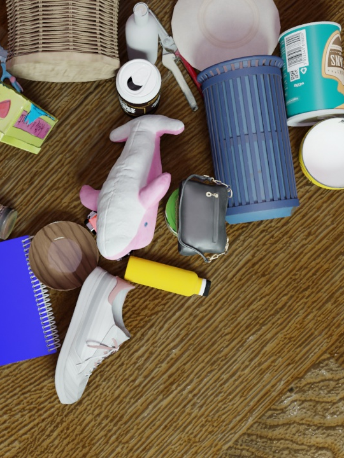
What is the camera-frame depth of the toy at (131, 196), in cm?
96.4
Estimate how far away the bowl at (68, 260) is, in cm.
101.1
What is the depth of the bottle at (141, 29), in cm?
93.9
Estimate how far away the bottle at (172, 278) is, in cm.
99.8
